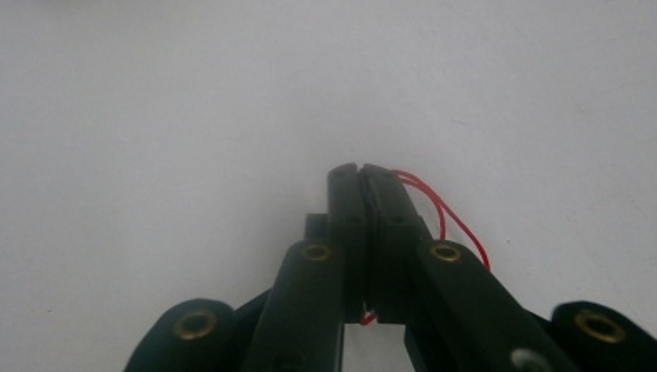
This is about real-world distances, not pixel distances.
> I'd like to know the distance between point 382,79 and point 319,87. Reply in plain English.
Best guess: 29 millimeters.
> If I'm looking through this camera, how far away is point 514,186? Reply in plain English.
About 142 millimeters from the camera.
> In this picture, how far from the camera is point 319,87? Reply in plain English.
154 millimeters, roughly.
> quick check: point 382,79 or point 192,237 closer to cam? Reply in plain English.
Point 192,237, it seems.
